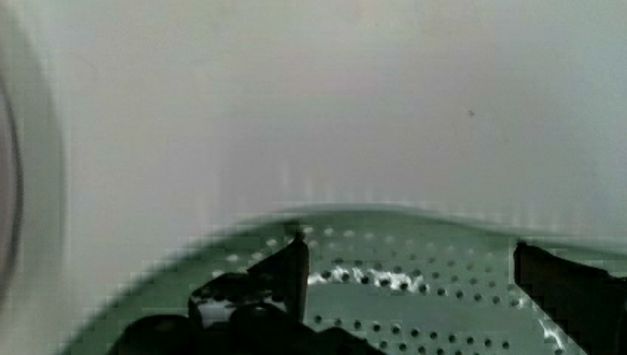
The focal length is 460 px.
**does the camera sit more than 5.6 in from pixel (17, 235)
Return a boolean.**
True

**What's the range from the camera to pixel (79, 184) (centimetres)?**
Looks like 19 cm.

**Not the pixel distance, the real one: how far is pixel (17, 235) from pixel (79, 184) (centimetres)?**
About 4 cm.

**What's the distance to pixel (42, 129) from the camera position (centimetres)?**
The camera is 19 cm from pixel (42, 129).

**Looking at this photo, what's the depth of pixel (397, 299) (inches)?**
I'd estimate 7 in.

